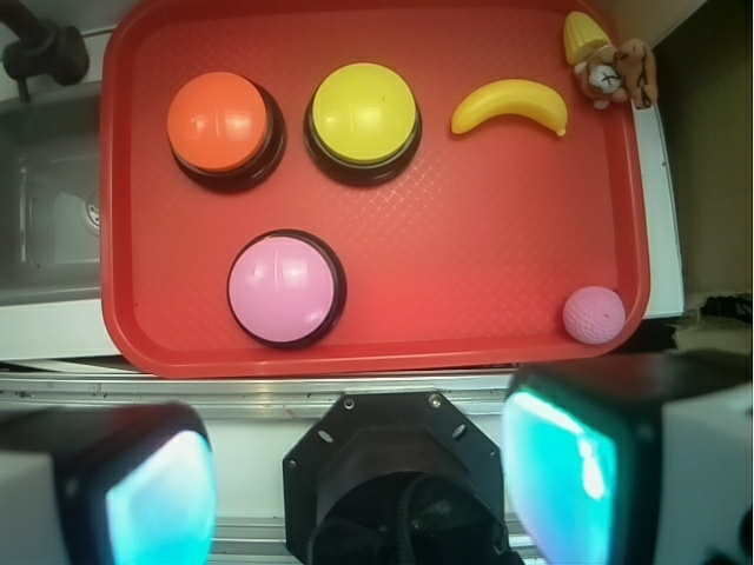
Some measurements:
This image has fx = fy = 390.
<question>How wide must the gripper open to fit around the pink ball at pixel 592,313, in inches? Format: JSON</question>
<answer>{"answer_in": 1.7}</answer>
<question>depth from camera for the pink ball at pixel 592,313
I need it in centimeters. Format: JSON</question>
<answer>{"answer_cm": 26.6}</answer>
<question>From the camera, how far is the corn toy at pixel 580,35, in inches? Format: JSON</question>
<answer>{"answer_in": 11.0}</answer>
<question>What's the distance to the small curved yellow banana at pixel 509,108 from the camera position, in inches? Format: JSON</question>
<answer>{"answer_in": 11.1}</answer>
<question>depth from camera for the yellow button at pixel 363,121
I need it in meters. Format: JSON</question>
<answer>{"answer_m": 0.262}</answer>
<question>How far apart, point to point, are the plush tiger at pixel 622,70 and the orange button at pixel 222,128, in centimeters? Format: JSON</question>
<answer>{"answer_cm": 28.9}</answer>
